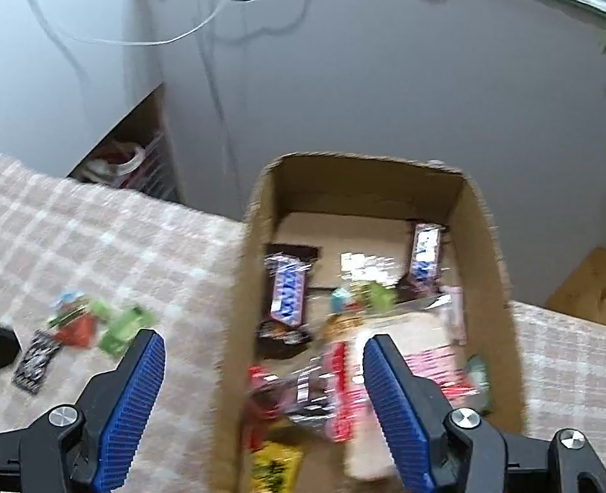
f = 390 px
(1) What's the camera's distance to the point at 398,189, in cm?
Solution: 31.2
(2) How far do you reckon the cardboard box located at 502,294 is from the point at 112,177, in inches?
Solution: 28.0
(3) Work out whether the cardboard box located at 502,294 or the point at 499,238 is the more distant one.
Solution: point at 499,238
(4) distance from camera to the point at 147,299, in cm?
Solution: 28.3
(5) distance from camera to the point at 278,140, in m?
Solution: 0.734
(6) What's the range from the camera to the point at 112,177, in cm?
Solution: 70.5
